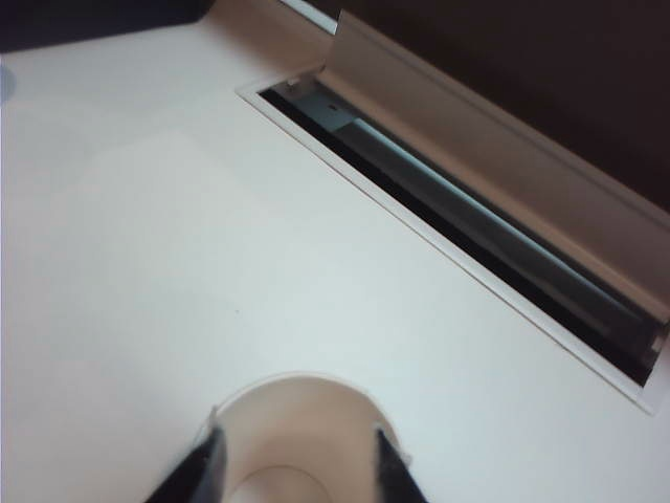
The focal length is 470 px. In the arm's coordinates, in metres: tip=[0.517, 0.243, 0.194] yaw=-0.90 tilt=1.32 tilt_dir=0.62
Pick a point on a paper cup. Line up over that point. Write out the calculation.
Paper cup: at (298, 441)
Where the gripper would land: below the image
Error right in the image ~ 0.013 m
Error up in the image ~ 0.044 m
Image right, in the arm's axes = (cos(yaw), sin(yaw)) = (cos(-0.90), sin(-0.90)) = (0.622, -0.783)
Image up, in the arm's axes = (-sin(yaw), cos(yaw)) = (0.783, 0.622)
Move = error right * image right + error up * image up = 0.013 * (0.622, -0.783) + 0.044 * (0.783, 0.622) = (0.043, 0.017) m
Target = tip + move = (0.517, 0.243) + (0.043, 0.017) = (0.560, 0.260) m
Length of the move = sqrt(0.043**2 + 0.017**2) = 0.046 m
Already lined up (within 0.02 m)? 0.046 >= 0.02, so no
